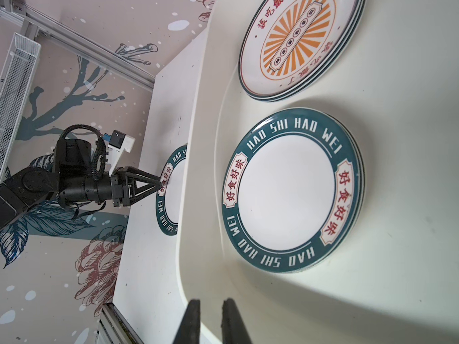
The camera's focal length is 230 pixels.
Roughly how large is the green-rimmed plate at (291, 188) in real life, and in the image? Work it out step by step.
Physical size ≈ 17.1 cm
Edges: (278, 272), (306, 108)
Size in the image = √((306 - 278)² + (272 - 108)²) = 166 px
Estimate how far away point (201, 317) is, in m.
0.24
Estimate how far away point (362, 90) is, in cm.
23.8
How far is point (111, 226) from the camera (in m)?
0.75
